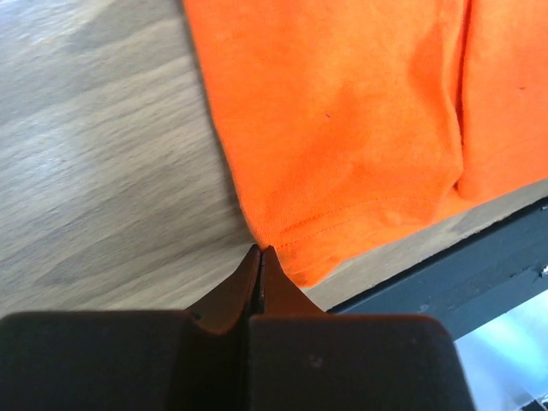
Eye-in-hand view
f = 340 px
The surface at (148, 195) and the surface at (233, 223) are 38 mm apart.
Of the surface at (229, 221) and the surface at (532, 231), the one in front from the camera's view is the surface at (229, 221).
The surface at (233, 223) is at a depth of 149 mm.
